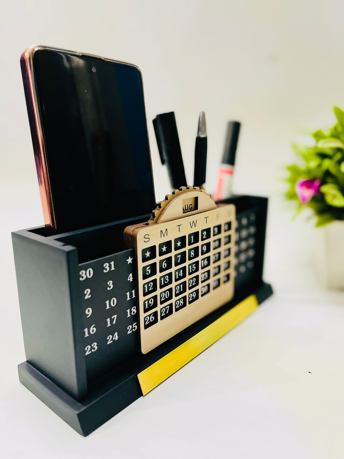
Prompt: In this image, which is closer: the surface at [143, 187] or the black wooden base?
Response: the black wooden base

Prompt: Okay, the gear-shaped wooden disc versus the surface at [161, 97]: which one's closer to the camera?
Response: the gear-shaped wooden disc

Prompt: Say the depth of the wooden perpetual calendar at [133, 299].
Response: 34.4 centimeters

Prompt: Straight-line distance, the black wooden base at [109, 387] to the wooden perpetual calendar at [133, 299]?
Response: 5.9 centimeters

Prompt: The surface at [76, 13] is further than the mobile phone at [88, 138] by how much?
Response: 8.8 centimeters

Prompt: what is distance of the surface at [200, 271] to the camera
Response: 39.5 centimeters

